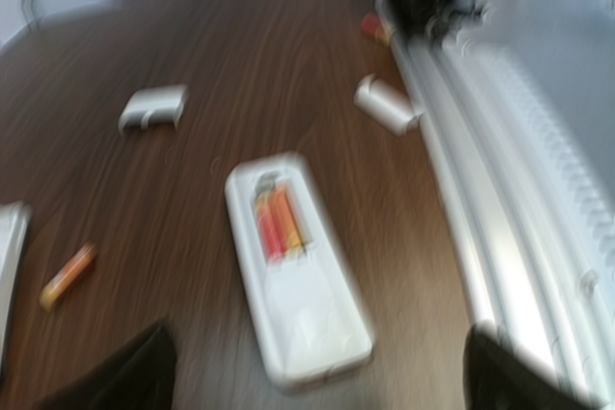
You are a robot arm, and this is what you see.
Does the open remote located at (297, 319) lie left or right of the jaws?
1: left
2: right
1
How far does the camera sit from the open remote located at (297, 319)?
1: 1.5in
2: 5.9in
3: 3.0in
2
